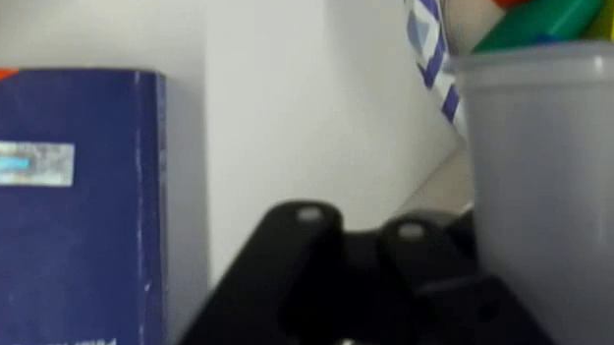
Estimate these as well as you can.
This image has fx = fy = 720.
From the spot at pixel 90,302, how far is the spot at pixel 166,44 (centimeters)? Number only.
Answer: 10.3
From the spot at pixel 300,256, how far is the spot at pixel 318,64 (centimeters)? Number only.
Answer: 19.3
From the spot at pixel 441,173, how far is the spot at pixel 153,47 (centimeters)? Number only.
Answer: 12.7
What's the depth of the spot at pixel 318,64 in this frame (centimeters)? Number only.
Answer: 30.1
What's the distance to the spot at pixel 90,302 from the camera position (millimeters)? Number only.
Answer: 249
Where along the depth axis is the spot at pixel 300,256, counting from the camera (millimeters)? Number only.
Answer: 117
